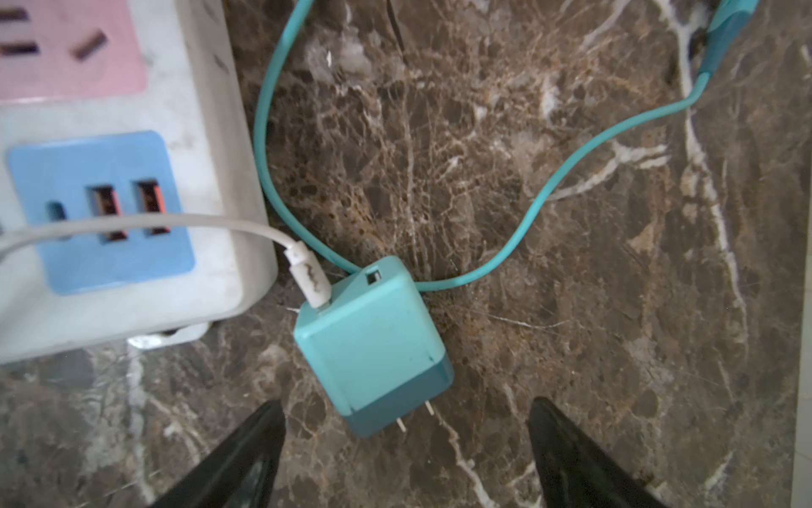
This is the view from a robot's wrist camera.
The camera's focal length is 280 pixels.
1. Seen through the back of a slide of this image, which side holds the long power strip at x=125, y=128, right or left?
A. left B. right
B.
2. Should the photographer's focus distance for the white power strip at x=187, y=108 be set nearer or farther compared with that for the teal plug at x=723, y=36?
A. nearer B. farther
A.
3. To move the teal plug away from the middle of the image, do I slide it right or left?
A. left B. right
B.
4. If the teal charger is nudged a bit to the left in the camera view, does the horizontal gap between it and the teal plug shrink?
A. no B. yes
A.
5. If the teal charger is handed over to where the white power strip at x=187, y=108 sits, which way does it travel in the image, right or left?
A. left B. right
A.
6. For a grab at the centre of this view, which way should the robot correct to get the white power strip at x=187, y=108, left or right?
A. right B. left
B.
